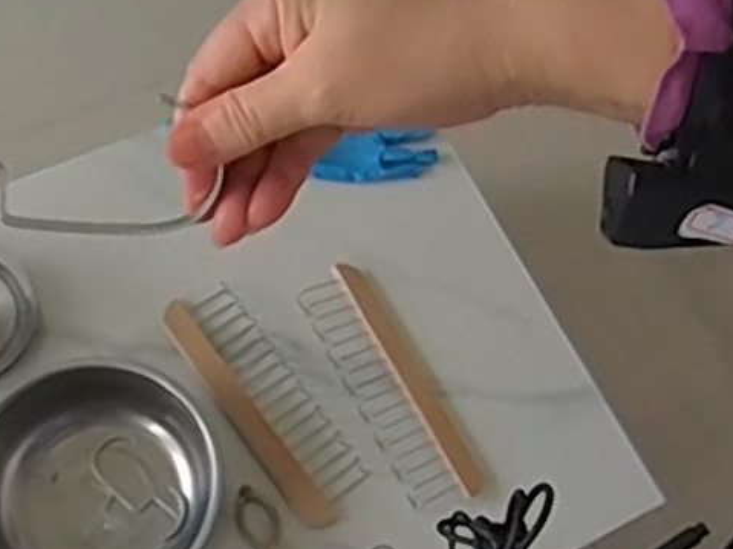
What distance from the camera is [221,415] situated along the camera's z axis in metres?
1.016

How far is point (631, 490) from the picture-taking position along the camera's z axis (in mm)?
1028

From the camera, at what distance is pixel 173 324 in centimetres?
103.5

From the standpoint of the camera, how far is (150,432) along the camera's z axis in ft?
3.240

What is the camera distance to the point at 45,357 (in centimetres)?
103.6

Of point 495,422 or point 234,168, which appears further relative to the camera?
point 495,422

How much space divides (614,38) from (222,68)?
12.8cm

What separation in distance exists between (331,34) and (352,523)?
733 mm

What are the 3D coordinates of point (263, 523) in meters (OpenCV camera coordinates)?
(-0.097, 0.236, 0.981)

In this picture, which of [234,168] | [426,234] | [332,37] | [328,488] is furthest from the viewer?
[426,234]

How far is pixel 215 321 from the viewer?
1.050m

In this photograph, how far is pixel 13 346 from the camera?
1013 mm

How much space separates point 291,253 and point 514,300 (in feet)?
0.783

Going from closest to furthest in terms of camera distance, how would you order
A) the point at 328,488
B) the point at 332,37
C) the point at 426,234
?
the point at 332,37, the point at 328,488, the point at 426,234

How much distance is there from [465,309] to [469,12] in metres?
0.768

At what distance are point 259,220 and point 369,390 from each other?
2.249ft

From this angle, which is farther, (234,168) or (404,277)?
(404,277)

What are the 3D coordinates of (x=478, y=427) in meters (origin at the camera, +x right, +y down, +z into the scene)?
(0.112, 0.153, 1.035)

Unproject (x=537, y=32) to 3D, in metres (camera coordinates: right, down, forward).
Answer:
(0.054, -0.075, 0.322)

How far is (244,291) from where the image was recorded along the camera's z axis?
3.445ft

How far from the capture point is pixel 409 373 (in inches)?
40.94

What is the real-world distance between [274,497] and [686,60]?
75.5 cm
